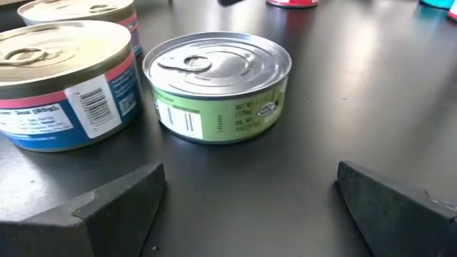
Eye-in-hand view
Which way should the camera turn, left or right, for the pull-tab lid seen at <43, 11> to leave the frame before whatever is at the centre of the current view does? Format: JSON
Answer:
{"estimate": "right"}
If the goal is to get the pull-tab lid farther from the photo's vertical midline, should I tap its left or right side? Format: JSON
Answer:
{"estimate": "right"}
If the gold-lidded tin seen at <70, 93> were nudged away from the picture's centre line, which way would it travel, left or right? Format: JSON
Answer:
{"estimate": "left"}
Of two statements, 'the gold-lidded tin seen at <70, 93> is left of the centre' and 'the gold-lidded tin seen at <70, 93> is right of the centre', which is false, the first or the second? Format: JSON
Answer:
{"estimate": "the second"}
